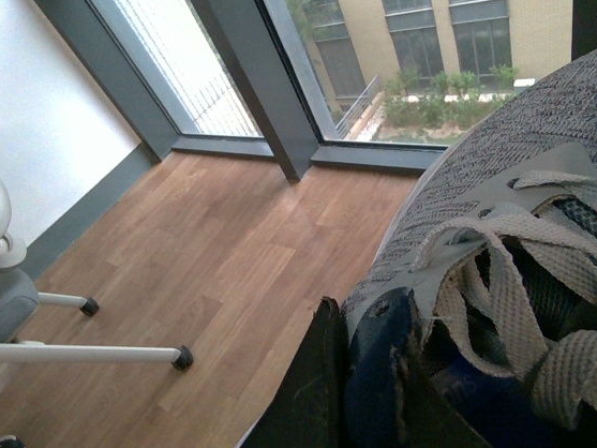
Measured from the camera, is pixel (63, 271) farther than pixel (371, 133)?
Yes.
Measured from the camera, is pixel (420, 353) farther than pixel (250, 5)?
No.
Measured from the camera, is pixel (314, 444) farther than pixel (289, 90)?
No.
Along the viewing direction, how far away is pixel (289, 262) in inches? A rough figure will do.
46 inches.
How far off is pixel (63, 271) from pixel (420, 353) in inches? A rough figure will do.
71 inches.
